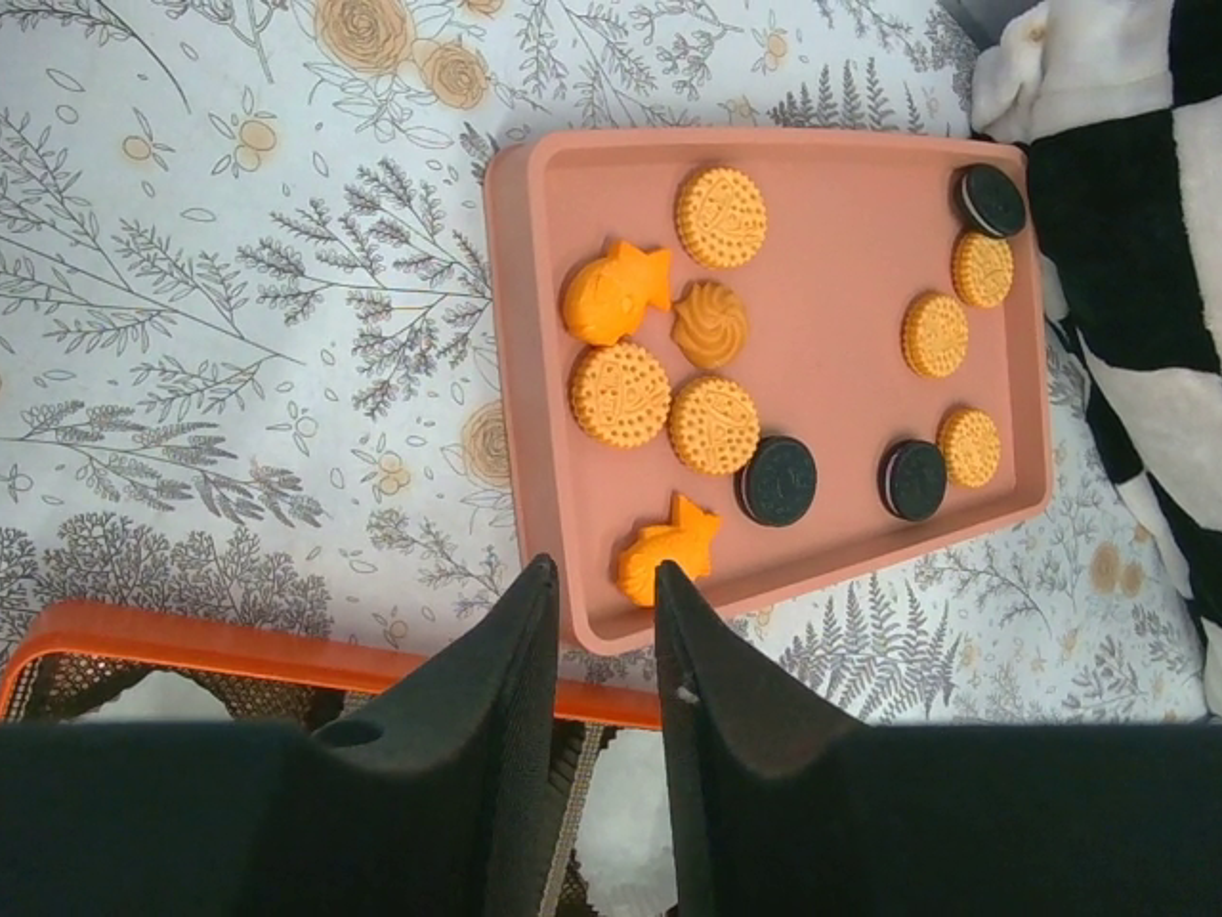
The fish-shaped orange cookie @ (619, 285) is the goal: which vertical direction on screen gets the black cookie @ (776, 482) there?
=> up
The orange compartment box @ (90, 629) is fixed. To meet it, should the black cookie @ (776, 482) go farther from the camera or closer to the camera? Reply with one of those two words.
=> closer
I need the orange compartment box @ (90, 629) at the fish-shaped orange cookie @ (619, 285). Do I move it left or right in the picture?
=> right
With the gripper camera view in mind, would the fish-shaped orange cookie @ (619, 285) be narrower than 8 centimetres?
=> yes
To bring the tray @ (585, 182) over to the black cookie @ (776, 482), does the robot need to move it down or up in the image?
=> down
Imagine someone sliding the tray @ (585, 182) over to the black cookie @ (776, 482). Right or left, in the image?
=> right
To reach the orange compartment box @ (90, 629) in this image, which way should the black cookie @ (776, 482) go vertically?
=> down
